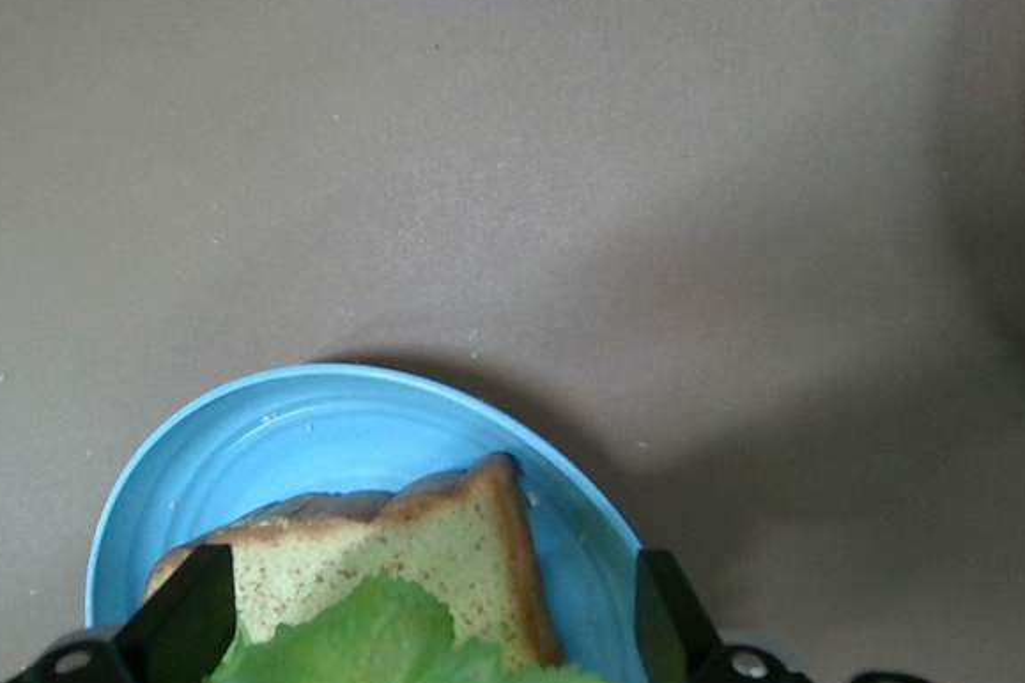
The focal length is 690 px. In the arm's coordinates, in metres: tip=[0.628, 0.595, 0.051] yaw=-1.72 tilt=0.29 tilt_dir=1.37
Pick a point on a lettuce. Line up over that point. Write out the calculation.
Lettuce: pixel (374, 667)
Spot straight below the gripper: (475, 521)
Offset right in the image ≈ -0.008 m
Offset up in the image ≈ -0.014 m
Image right, in the arm's axes = (cos(yaw), sin(yaw)) = (cos(-1.72), sin(-1.72)) = (-0.149, -0.989)
Image up, in the arm's axes = (-sin(yaw), cos(yaw)) = (0.989, -0.149)
Move = offset right × image right + offset up × image up = -0.008 × (-0.149, -0.989) + (-0.014) × (0.989, -0.149) = (-0.013, 0.010) m
Goal = tip + move = (0.628, 0.595) + (-0.013, 0.010) = (0.615, 0.605) m
Distance to move = √((-0.013)² + 0.010²) = 0.016 m
Lined up already (within 0.02 m)? 0.016 < 0.02, so yes
